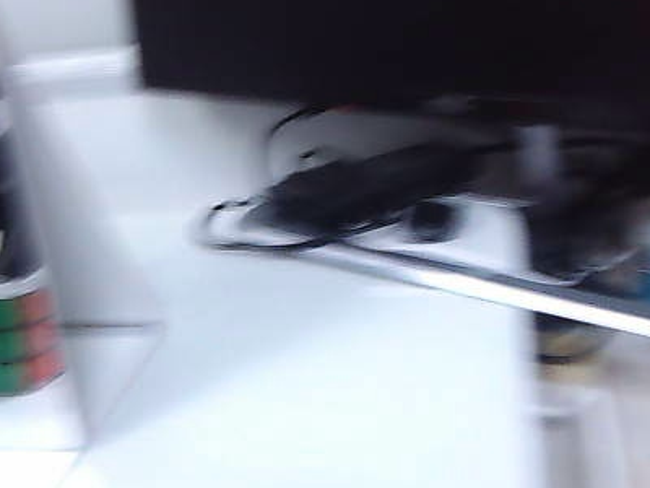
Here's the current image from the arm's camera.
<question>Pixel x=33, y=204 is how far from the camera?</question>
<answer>about 31 cm</answer>
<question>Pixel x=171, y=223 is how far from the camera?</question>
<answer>about 57 cm</answer>
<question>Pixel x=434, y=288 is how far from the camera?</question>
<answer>about 42 cm</answer>
